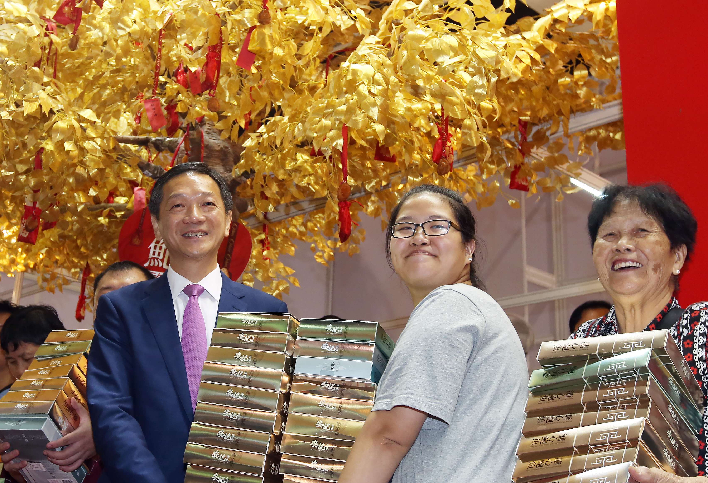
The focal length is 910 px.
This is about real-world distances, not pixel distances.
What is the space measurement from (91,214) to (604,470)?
120 inches

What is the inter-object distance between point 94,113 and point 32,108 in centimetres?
44

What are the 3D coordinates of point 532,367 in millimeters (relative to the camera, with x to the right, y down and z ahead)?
(1449, 1031, 7651)

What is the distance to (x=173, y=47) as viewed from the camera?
3232mm

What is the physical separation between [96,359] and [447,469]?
0.92m

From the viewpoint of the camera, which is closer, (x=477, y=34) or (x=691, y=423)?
(x=691, y=423)

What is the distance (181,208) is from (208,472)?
2.39 feet

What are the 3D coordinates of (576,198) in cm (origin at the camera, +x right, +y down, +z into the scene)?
(171, -34, 722)

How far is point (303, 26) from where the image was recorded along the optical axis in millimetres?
3456

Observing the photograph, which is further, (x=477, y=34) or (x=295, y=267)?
(x=295, y=267)

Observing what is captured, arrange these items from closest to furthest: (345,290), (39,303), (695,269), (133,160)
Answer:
(695,269) → (133,160) → (39,303) → (345,290)

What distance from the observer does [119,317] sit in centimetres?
208

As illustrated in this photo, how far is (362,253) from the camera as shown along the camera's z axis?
25.6ft

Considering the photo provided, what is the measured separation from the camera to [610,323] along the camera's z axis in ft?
6.28

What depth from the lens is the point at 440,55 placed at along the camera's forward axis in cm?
297

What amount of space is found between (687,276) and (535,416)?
1.11 metres

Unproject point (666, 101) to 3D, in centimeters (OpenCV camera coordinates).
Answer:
(86, -39, 260)

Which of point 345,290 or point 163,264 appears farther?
point 345,290

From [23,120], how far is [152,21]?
610mm

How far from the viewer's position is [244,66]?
2.99 m

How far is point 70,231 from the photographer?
411 centimetres

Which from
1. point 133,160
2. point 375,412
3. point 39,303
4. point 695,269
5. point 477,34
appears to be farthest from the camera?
point 39,303

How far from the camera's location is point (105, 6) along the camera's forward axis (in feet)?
11.0
